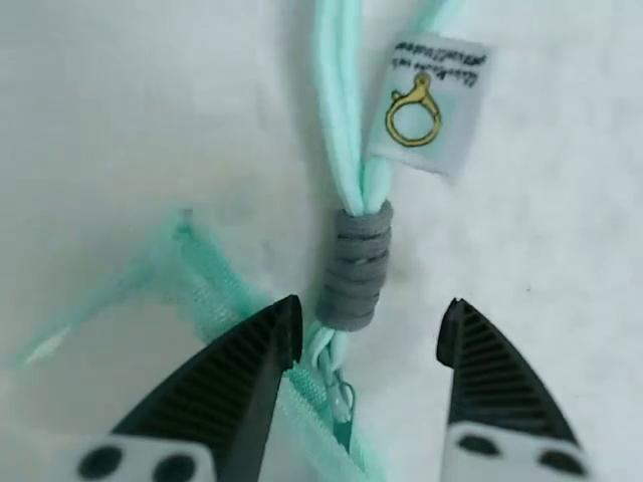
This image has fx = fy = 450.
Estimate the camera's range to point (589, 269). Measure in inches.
About 6.0in.

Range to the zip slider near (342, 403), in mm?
About 160mm from the camera.

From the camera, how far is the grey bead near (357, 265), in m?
0.142m.

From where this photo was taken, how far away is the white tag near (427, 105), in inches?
It's about 5.0in away.

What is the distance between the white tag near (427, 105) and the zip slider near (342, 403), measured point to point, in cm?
Estimated: 10.3cm.

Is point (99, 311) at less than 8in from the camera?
yes

